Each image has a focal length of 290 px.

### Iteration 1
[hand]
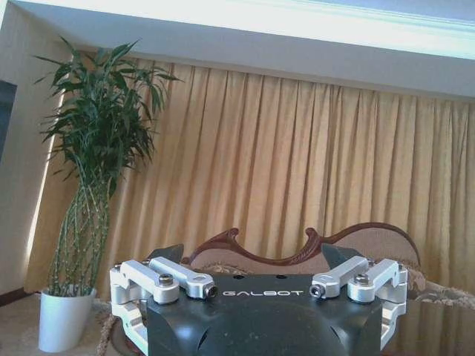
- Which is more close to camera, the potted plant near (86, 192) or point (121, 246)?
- The potted plant near (86, 192)
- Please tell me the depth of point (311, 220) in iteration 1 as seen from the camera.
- 2.56m
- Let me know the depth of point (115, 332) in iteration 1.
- 1.15m

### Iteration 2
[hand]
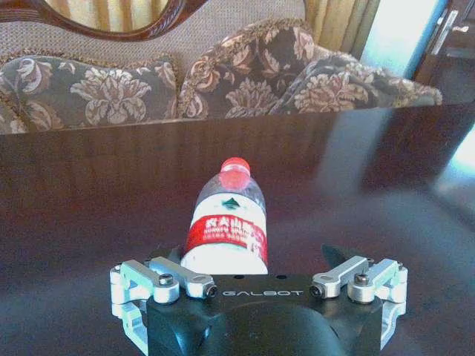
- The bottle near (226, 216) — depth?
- 0.21m
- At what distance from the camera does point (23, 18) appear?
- 1.14m
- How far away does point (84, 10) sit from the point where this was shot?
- 1.63m
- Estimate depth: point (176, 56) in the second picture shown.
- 1.42m
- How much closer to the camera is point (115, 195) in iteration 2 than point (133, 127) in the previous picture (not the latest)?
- 1.72m

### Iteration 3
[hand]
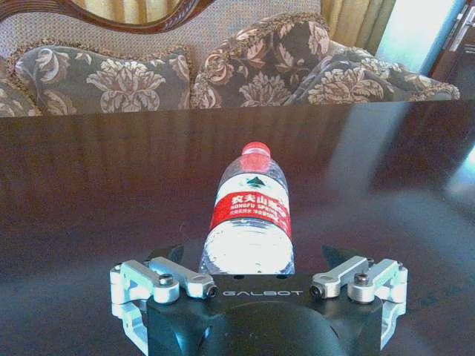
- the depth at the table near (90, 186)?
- 0.29m

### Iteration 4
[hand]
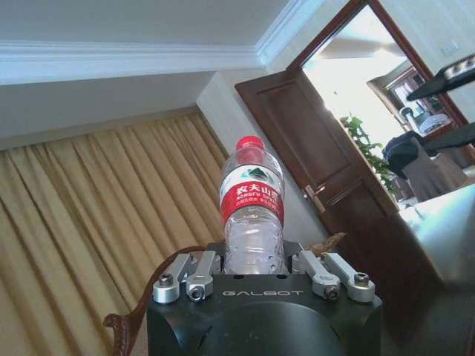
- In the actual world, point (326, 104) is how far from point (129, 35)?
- 1.69m

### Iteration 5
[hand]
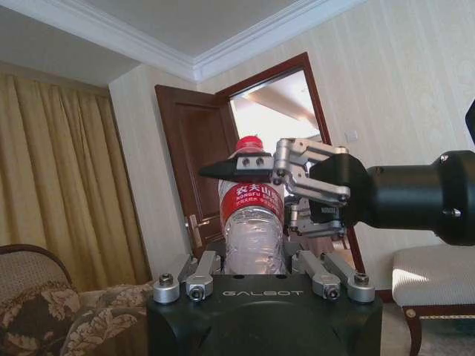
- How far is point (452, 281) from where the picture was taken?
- 1.42m
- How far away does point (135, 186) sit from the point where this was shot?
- 2.34m
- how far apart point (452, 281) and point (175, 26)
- 2.44m
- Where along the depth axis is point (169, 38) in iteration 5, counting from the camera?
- 2.39m
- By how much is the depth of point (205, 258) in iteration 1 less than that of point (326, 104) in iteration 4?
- 0.62m
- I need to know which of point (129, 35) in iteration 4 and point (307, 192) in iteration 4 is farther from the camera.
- Point (307, 192) in iteration 4
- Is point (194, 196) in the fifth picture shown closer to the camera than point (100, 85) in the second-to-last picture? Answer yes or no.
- No
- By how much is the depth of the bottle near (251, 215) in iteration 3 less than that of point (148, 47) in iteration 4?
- 1.91m
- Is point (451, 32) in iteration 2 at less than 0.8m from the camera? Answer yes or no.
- No
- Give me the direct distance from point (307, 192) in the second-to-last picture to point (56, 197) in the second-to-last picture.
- 1.82m
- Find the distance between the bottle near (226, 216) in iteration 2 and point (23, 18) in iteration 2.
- 1.42m
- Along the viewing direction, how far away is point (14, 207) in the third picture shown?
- 0.25m
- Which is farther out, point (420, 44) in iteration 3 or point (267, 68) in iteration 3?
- Point (420, 44) in iteration 3
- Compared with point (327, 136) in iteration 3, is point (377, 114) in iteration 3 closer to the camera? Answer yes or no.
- No
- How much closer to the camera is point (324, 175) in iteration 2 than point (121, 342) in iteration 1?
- 0.76m
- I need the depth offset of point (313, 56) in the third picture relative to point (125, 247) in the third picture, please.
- 1.22m
